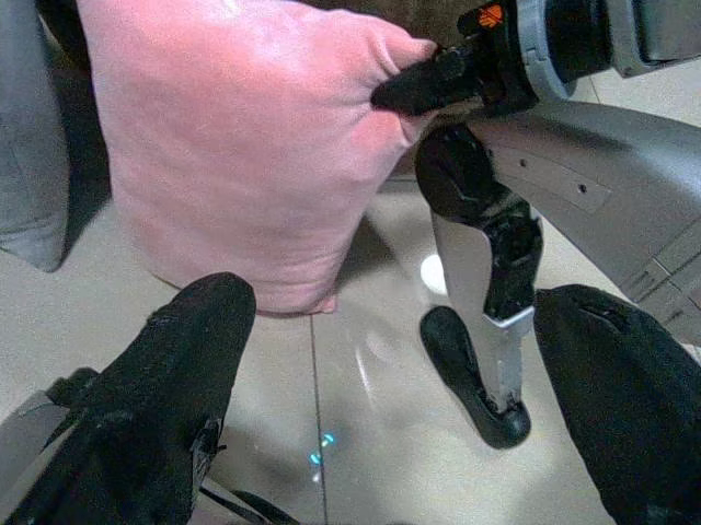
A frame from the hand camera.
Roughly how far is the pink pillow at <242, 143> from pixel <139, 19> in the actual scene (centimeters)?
Pixel <139, 19> lies at a distance from the pink pillow at <242, 143> of about 10.1 cm.
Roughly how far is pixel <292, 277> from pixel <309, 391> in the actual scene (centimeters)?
Pixel <309, 391> lies at a distance from pixel <292, 277> of about 19.1 cm.
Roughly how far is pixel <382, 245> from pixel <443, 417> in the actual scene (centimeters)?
Pixel <443, 417> lies at a distance from pixel <382, 245> of about 26.5 cm.
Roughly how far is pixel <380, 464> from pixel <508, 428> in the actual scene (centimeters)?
Pixel <508, 428> lies at a distance from pixel <380, 464> of about 17.5 cm.
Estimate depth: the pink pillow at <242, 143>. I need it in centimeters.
The distance from the camera to the pink pillow at <242, 143> is 33.5 cm.
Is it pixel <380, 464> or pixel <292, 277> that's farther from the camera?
Of pixel <380, 464> and pixel <292, 277>, the more distant from the viewpoint is pixel <380, 464>.
